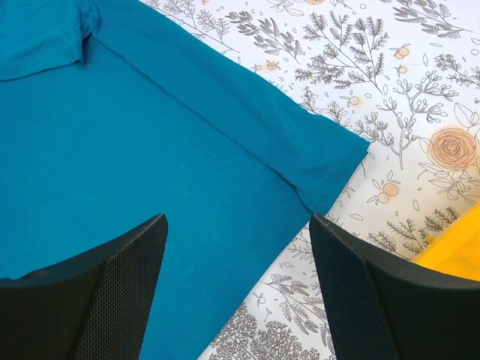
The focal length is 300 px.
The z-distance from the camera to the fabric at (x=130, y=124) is 13.4 inches.
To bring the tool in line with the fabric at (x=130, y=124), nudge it left.
